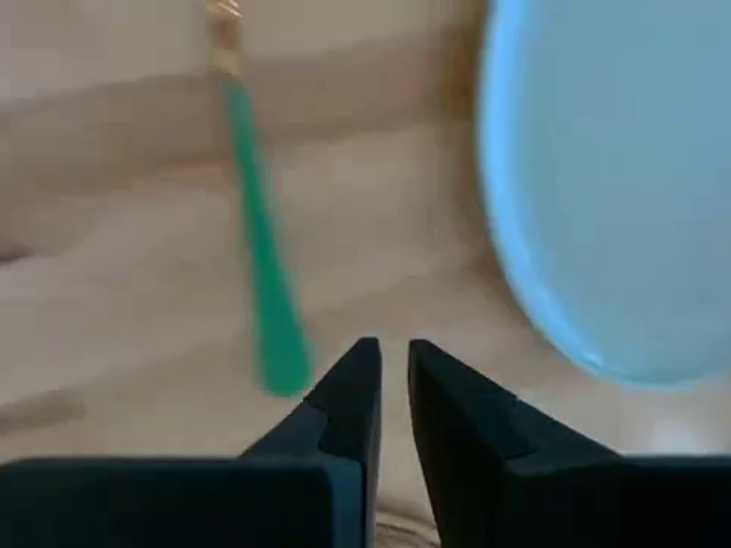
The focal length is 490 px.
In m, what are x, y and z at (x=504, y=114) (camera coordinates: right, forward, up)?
(0.051, 0.181, 0.058)

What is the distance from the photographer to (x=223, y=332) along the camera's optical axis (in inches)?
6.85

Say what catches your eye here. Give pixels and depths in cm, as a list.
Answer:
- plate (657, 181): 23.0 cm
- green handle (264, 274): 17.4 cm

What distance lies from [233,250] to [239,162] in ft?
0.098

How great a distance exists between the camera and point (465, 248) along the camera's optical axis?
202mm

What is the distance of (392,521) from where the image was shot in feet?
0.694

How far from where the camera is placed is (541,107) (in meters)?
0.196

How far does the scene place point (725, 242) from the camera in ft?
0.835

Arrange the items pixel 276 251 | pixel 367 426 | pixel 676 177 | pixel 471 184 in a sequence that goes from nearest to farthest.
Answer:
pixel 367 426 → pixel 276 251 → pixel 471 184 → pixel 676 177

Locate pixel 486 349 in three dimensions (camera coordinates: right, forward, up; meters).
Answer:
(0.053, 0.219, -0.033)

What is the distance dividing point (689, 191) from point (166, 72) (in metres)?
0.236

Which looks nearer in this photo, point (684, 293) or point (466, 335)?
point (466, 335)

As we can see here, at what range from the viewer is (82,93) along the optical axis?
0.142 meters

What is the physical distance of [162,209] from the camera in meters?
0.157

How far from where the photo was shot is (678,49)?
0.709 ft

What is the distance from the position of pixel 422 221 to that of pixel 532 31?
8.0 centimetres

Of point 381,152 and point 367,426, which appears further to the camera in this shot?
point 381,152

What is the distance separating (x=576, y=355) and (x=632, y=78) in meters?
0.121
